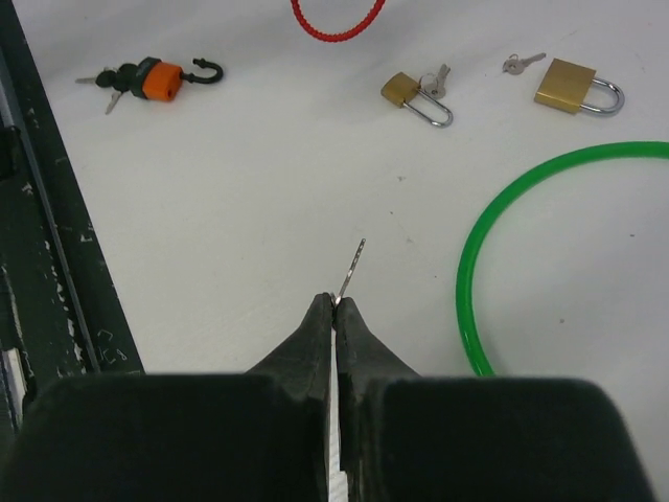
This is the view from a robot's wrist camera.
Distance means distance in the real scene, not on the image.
The spot at 600,185 lies at a distance from the spot at 104,266 of about 44.5 cm.
The camera depth at the spot at 87,349 is 34.6 cm.
The spot at 178,324 sits deeper in the scene than the spot at 642,404, by 6.3 cm.
